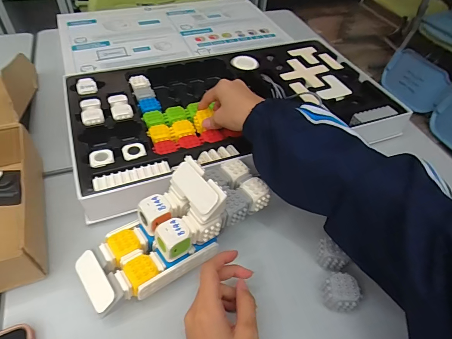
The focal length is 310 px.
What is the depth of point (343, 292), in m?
0.343
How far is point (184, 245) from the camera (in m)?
0.326
